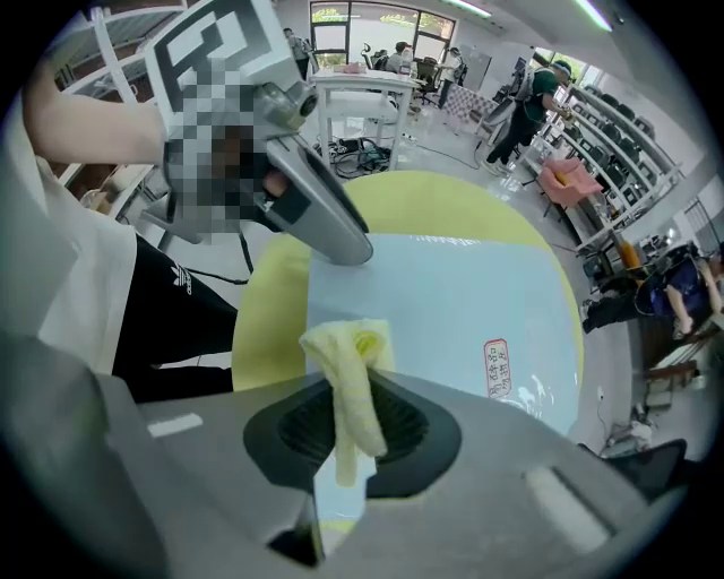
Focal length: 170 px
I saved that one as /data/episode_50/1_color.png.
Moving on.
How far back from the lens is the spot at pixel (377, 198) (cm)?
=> 24.8 centimetres
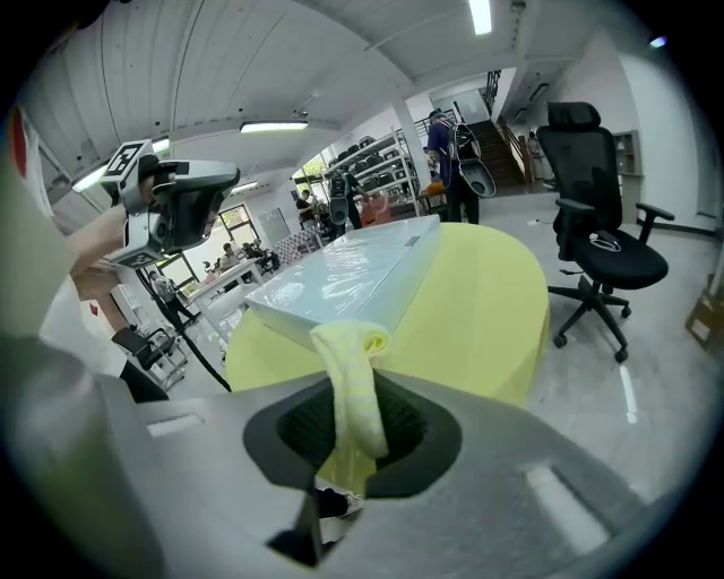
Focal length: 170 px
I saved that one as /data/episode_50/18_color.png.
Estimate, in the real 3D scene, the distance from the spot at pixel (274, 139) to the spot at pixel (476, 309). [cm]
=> 428.5 centimetres
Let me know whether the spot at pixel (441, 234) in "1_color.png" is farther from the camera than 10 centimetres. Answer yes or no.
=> yes
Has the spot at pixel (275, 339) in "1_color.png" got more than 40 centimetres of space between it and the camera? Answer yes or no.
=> no
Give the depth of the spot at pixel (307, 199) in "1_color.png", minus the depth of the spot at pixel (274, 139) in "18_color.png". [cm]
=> -255.9 centimetres
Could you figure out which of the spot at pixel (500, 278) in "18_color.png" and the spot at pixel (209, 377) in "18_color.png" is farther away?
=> the spot at pixel (209, 377) in "18_color.png"
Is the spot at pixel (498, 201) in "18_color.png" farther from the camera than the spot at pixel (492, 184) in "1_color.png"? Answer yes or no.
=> yes
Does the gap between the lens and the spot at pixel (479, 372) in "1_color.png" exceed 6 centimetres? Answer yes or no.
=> yes
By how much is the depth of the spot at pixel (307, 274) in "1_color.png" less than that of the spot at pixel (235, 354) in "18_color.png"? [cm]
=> 3.4 centimetres
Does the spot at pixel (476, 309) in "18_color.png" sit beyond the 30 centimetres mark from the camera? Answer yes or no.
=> no
